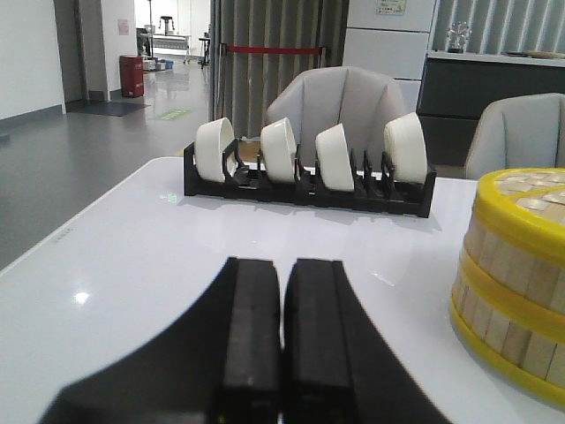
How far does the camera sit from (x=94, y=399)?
0.201 ft

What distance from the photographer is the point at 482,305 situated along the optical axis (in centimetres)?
38.8

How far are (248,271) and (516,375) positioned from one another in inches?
13.82

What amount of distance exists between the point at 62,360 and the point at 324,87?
4.383 ft

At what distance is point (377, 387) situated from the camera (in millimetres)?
72

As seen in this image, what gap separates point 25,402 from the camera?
317mm

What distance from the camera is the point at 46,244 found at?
1.770 ft

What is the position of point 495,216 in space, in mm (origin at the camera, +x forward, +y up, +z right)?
(368, -21, 180)

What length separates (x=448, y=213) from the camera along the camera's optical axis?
728mm

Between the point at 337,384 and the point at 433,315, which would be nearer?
the point at 337,384

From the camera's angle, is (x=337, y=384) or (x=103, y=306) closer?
(x=337, y=384)

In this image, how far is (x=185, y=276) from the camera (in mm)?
489

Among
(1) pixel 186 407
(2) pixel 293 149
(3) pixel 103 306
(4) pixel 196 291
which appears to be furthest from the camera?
(2) pixel 293 149

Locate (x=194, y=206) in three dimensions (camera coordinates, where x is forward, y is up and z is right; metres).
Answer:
(0.687, -0.022, -0.141)

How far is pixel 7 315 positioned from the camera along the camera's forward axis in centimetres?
40.7

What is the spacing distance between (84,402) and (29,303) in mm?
435

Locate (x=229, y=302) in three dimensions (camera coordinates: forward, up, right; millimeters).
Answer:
(93, -24, -12)

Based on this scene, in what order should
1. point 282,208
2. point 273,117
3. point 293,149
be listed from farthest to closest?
point 273,117 > point 293,149 > point 282,208

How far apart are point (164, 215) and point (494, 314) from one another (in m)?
0.45

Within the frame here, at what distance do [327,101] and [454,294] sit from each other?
1182 millimetres

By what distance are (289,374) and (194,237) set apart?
52.4 cm

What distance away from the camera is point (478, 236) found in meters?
0.40
